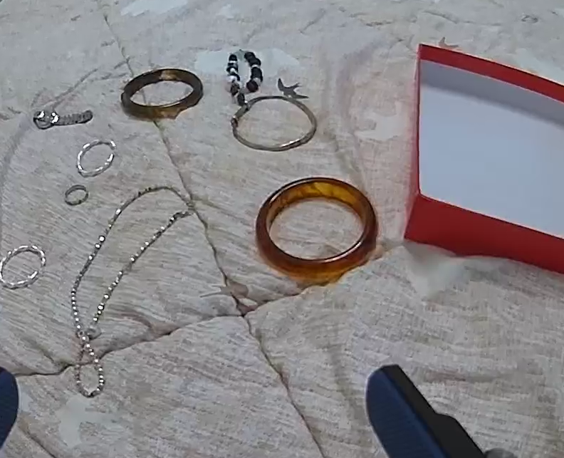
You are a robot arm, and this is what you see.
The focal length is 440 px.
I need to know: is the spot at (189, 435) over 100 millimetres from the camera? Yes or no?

yes

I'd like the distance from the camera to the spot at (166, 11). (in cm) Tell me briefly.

In camera coordinates, the spot at (166, 11) has a depth of 54.6 centimetres.

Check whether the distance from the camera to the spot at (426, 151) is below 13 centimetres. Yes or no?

no

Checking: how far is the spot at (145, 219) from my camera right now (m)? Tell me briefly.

The distance between the lens and the spot at (145, 219) is 0.299 metres.

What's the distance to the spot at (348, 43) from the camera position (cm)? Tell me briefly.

The spot at (348, 43) has a depth from the camera of 44.2 centimetres.

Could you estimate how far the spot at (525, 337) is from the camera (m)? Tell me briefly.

The distance from the camera to the spot at (525, 337) is 0.216 metres.

